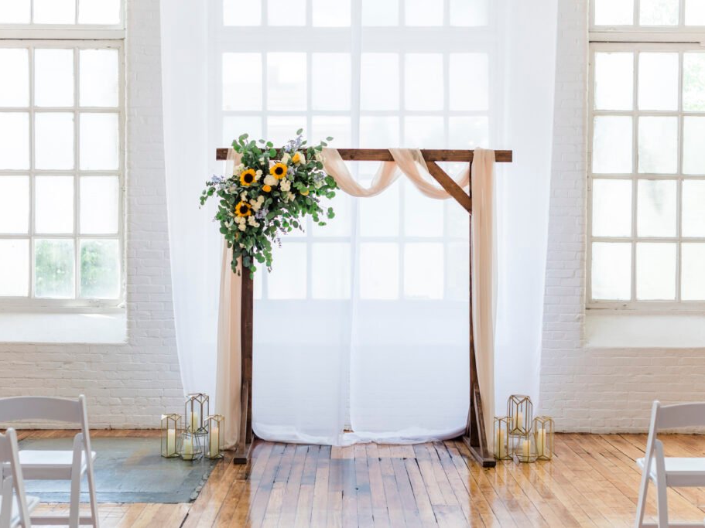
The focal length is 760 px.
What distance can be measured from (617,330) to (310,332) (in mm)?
2447

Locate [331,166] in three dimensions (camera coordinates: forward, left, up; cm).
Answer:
(521, 14, 67)

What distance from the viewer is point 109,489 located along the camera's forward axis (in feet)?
14.2

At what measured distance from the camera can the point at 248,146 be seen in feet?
16.2

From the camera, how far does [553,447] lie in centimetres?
540

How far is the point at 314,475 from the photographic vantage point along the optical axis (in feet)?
15.4

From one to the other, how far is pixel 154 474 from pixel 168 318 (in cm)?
151

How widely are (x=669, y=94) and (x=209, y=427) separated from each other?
443 centimetres

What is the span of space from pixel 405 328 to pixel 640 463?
8.24ft

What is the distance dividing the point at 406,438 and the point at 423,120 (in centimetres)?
235

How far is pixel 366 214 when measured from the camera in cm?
569

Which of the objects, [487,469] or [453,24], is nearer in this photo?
[487,469]

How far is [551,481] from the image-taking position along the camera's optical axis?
4595mm

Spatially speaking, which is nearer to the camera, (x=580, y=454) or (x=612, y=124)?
(x=580, y=454)

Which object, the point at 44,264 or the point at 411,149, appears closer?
the point at 411,149

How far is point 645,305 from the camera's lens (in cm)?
616

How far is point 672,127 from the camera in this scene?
20.3 feet

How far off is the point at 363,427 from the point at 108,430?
196cm

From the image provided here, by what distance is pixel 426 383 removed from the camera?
5.62 meters

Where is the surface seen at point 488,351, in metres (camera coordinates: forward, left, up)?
(5.19, -0.93, -0.59)

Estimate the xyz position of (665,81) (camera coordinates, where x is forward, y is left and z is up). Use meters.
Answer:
(6.17, -2.52, 1.47)
